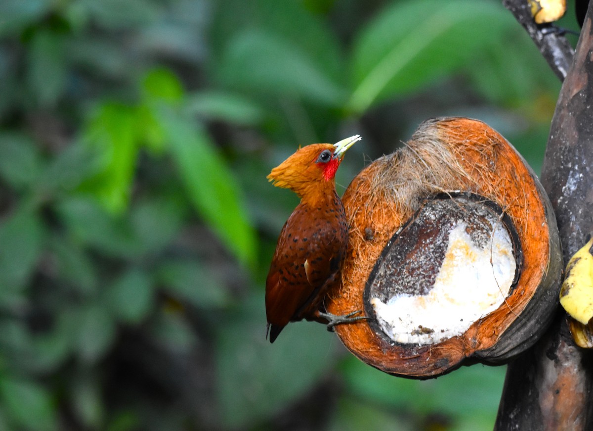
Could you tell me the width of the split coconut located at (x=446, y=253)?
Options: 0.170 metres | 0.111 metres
0.170 metres

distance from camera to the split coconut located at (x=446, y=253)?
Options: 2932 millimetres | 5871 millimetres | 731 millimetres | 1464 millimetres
731 millimetres

